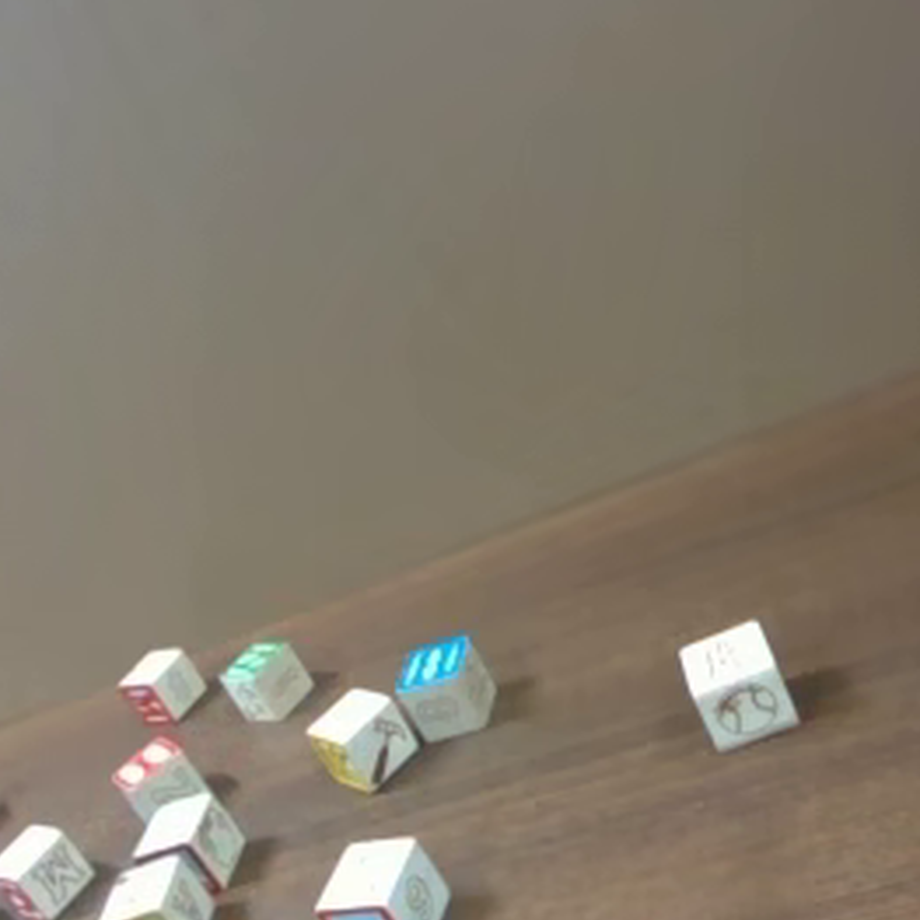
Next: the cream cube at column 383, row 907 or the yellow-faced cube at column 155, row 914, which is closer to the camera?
That would be the cream cube.
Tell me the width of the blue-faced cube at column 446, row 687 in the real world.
Looks like 35 millimeters.
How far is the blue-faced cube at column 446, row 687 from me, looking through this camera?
474 millimeters, roughly.
